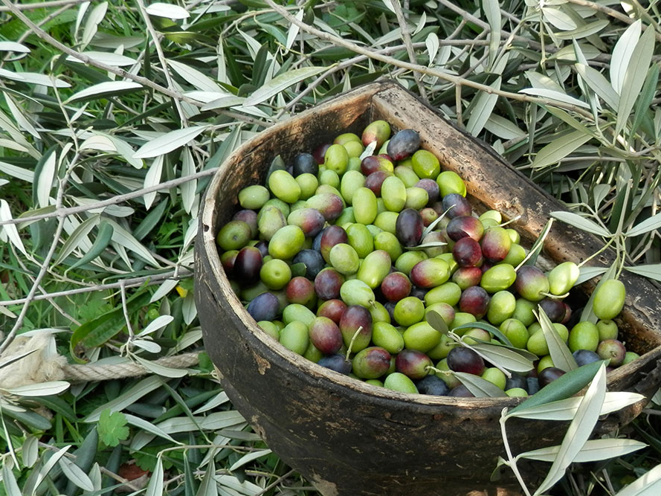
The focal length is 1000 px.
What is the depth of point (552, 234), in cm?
58.8
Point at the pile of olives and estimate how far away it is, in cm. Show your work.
Position in the image: (402, 271)
Edge pixels: (238, 213), (634, 356)
Size in pixels = √((634 - 238)² + (356 - 213)²) = 421 px
Actual size ≈ 23.8 cm
Distance from the camera = focal length × actual size / size in pixels = 1000 × 23.8 / 421 = 56.5 cm
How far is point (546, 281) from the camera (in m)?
0.562
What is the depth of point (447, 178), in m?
0.605
